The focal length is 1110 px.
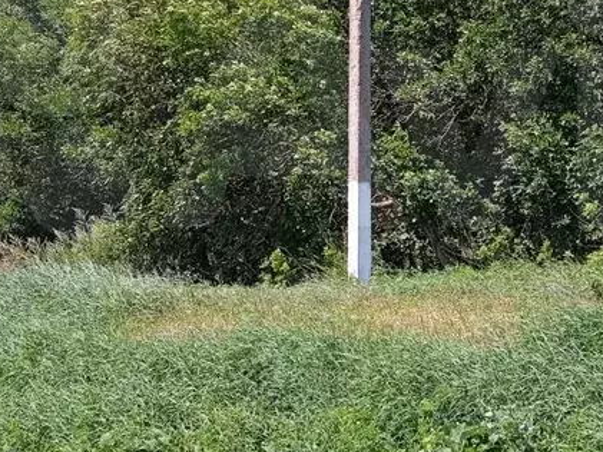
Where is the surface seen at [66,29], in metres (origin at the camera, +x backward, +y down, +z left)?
(-24.30, -4.29, 5.08)

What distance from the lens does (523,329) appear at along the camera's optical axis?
717 centimetres

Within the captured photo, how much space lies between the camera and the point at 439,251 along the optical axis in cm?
1528

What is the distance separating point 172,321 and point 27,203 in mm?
15859

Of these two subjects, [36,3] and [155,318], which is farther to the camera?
[36,3]

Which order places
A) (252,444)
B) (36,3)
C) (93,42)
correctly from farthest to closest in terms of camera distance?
1. (36,3)
2. (93,42)
3. (252,444)

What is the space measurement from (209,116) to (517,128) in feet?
13.7

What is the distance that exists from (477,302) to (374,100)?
23.6 ft

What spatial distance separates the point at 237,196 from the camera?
54.3ft

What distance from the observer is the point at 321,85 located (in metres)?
15.3

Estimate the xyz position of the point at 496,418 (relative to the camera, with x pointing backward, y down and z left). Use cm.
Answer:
(-561, 96, -98)

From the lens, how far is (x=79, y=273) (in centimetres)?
1242

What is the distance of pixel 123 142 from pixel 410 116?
4622 mm

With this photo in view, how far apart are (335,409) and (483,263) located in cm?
904

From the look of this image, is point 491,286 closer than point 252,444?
No

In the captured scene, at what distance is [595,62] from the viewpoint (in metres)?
14.6

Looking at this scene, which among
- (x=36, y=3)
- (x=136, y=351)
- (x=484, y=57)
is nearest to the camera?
(x=136, y=351)

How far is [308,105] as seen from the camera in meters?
15.3

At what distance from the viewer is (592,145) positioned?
14142 mm

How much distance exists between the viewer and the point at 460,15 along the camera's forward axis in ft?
51.9

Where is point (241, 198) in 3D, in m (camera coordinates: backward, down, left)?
(-16.54, -0.43, 0.87)

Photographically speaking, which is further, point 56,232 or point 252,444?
point 56,232

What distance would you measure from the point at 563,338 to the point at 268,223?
33.1 feet
